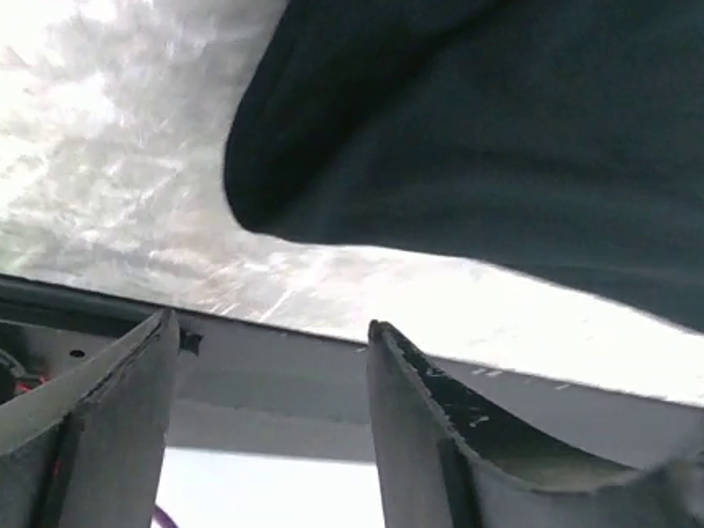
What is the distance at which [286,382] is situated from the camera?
0.32m

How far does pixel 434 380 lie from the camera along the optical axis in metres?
0.11

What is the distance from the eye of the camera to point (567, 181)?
0.23 metres

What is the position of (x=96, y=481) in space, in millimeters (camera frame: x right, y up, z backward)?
(-37, -32, -91)

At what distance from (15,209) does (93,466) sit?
0.14m

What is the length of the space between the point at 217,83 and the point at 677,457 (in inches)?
18.87

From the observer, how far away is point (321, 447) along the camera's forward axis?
0.38 metres

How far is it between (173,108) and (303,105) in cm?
3.8

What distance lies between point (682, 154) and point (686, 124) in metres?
0.01

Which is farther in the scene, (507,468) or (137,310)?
(137,310)

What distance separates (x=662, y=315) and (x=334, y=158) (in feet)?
0.69

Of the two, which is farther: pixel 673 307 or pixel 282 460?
pixel 282 460

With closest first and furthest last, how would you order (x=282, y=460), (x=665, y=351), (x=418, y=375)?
(x=418, y=375) → (x=665, y=351) → (x=282, y=460)

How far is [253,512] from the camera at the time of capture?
461 millimetres

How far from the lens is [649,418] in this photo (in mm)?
432

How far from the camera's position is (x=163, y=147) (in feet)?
0.62

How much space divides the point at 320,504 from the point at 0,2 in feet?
1.34

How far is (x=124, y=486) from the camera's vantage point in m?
0.10

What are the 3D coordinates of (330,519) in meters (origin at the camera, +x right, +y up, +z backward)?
(-0.018, -0.201, -0.504)

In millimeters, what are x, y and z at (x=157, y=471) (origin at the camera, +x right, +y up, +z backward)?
(-40, -43, -129)

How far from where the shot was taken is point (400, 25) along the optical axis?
171 mm

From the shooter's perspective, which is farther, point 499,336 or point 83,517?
point 499,336

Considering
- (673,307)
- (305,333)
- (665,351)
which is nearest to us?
(305,333)
